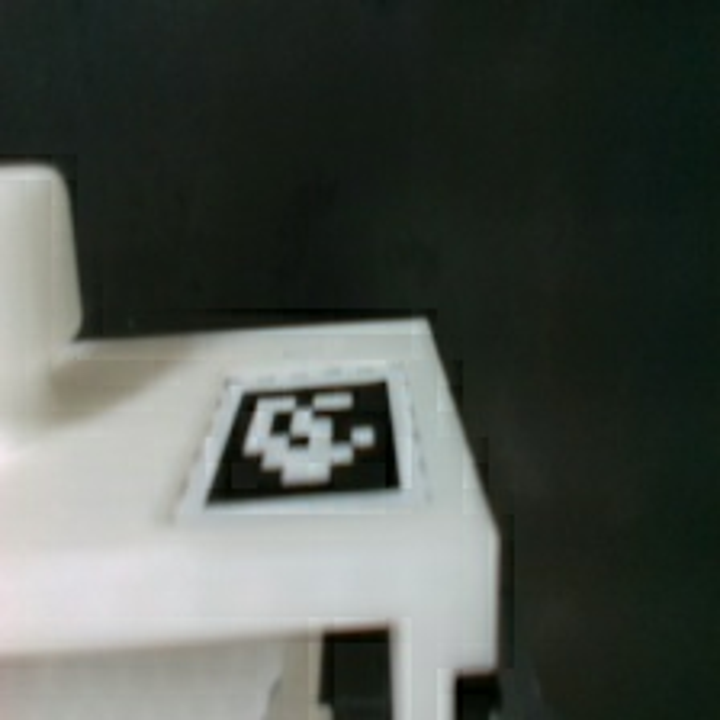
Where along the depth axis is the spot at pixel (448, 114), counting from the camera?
12.0 centimetres
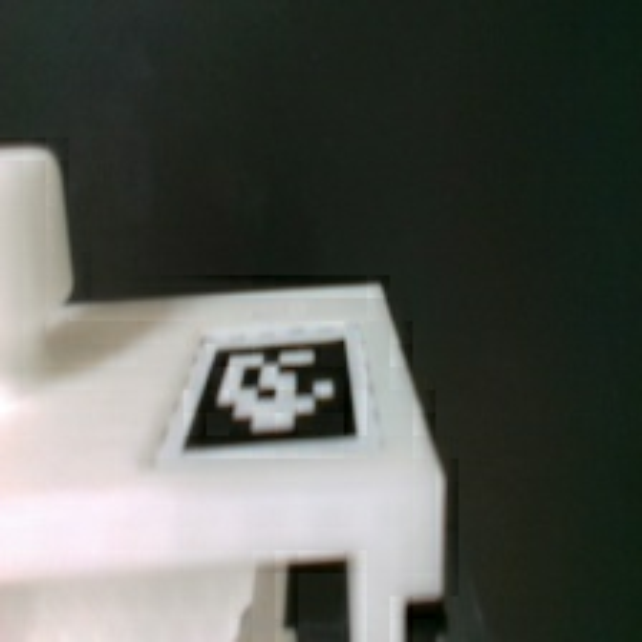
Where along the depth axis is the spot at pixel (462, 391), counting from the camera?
15.2 centimetres
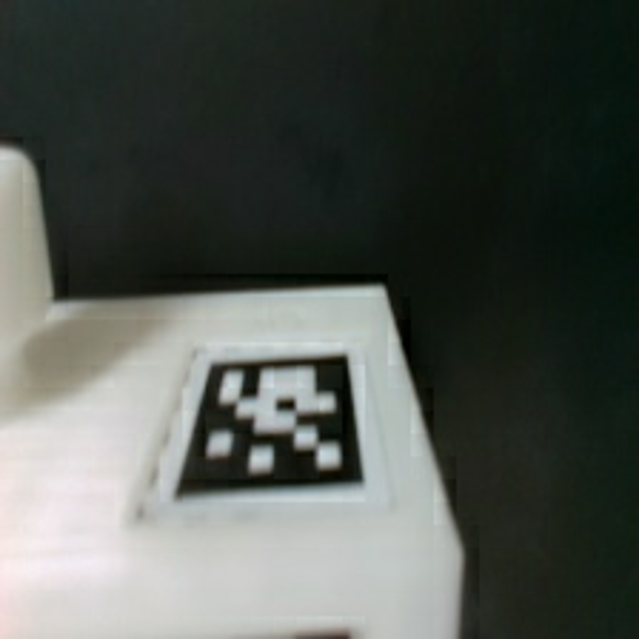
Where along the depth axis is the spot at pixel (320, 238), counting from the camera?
8.8 centimetres
